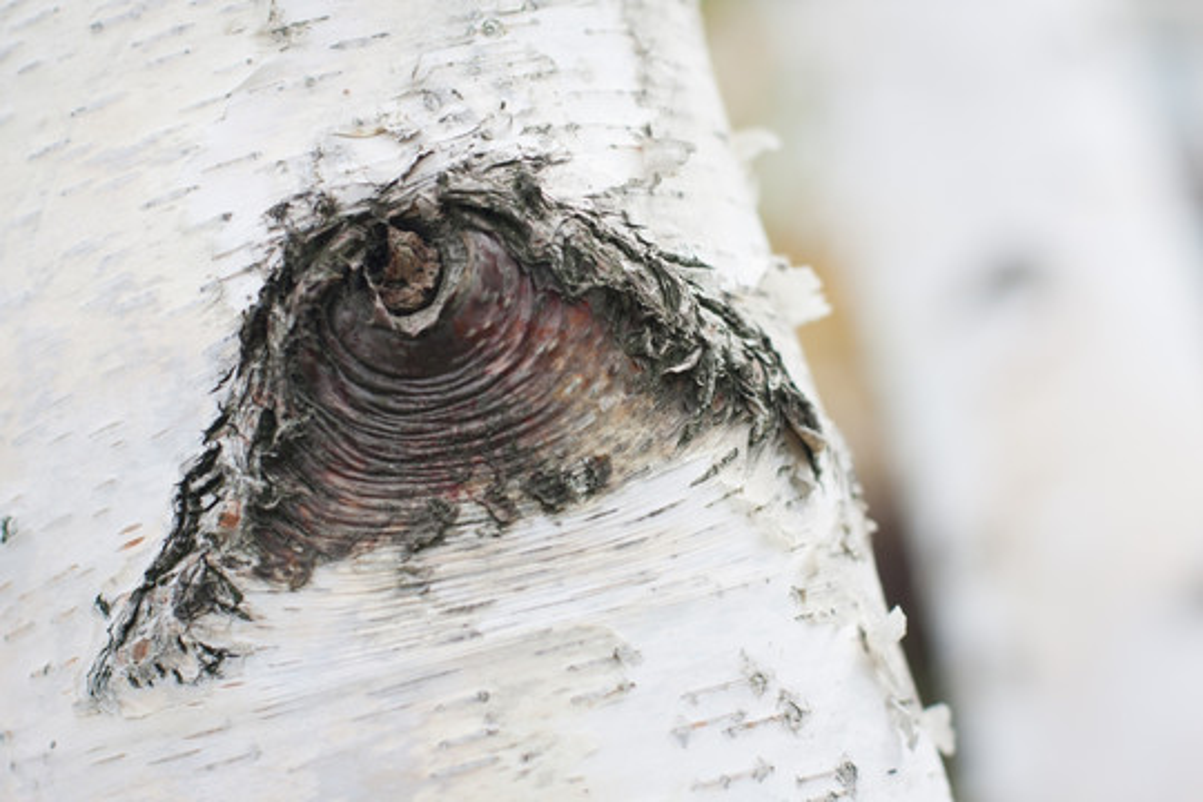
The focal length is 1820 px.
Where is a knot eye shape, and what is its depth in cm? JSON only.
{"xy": [437, 397], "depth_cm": 27.6}
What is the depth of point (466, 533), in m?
0.28
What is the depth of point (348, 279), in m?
0.27
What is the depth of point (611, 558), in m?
0.28
